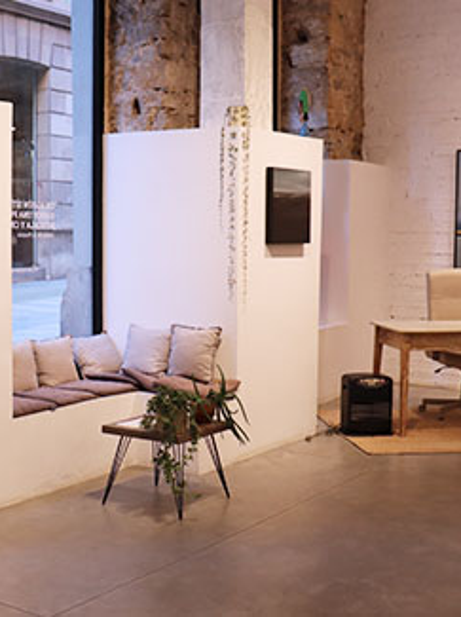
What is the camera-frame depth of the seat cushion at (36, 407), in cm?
510.2
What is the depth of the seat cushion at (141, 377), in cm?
581.6
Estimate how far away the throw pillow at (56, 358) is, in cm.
572.3
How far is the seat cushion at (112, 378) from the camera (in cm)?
587.1
